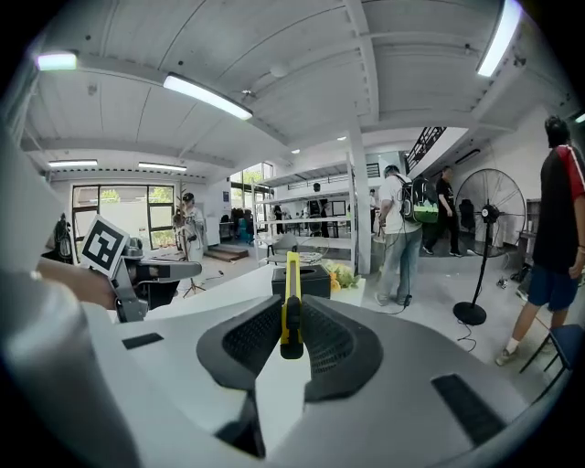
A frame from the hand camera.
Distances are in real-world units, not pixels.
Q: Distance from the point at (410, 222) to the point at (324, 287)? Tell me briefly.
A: 1.25 m or so.
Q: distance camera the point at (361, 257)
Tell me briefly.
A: Roughly 2.24 m from the viewpoint.
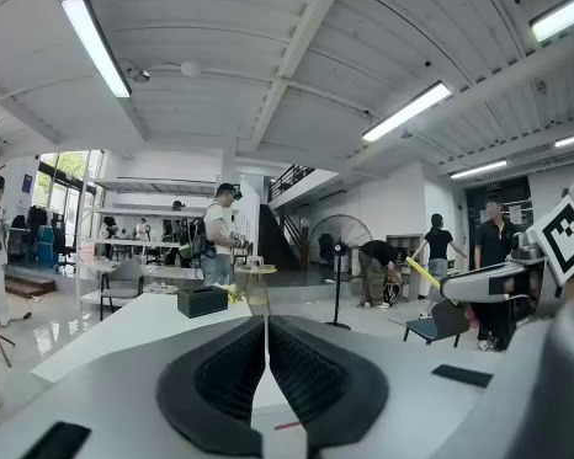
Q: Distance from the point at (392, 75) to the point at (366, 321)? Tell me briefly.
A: 3.03 m or so.
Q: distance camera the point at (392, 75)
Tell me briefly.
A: Roughly 1.53 m from the viewpoint.
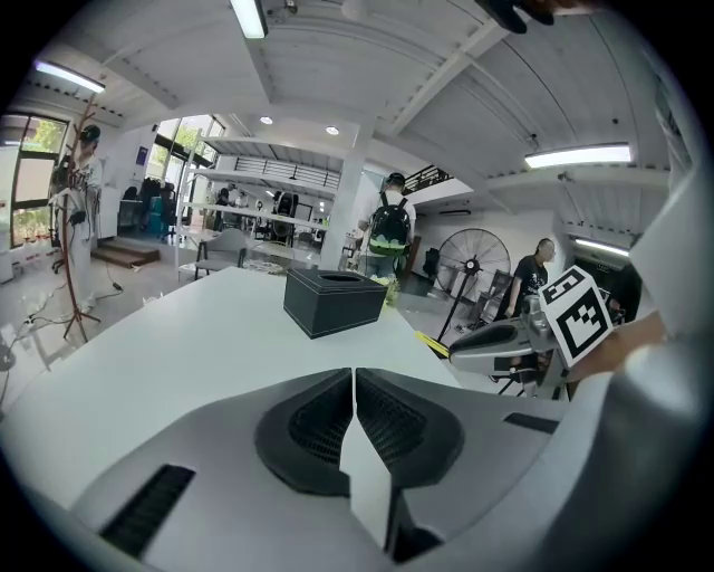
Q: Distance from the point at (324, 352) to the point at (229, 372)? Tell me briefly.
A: 0.14 m or so.
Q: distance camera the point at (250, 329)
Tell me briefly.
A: Roughly 0.26 m from the viewpoint.
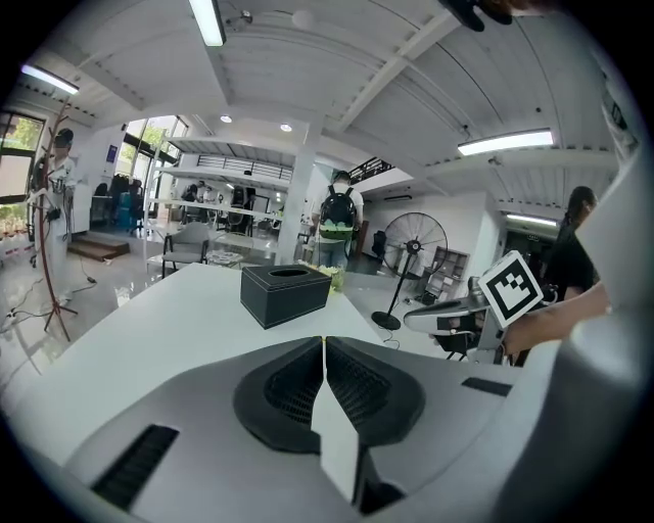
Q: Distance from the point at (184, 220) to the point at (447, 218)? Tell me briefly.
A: 6.95 m or so.
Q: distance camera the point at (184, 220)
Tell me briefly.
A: Roughly 3.31 m from the viewpoint.
